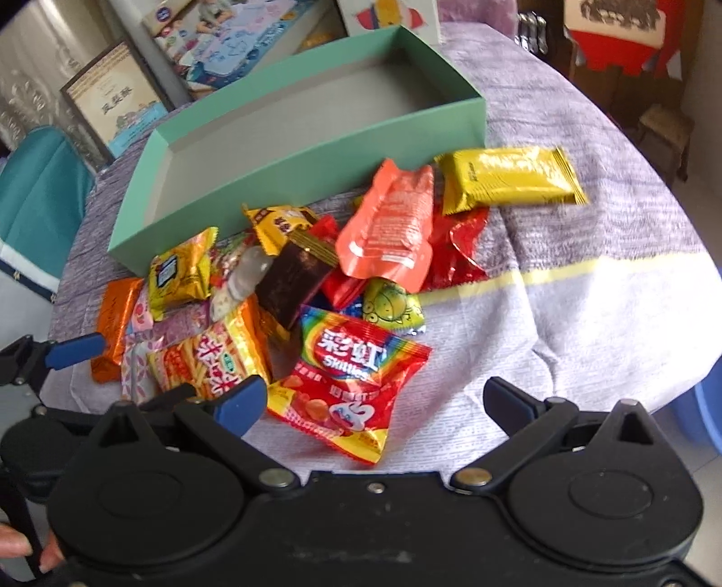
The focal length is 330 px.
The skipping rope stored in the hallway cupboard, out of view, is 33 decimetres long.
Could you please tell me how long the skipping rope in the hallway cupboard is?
33 decimetres
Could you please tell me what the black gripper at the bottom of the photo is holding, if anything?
It isn't holding anything.
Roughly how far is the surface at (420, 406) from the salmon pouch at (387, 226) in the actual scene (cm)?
11.2 cm.
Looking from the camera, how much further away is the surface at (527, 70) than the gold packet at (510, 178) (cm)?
11.0 cm.
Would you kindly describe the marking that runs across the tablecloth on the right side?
A pale yellow stripe
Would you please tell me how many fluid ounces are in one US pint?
16 US fluid ounces
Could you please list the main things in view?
There is an open green box, a pile of colourful snack packets, a tablecloth, a framed picture and a black gripper.
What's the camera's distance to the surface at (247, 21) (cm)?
38.9 cm.
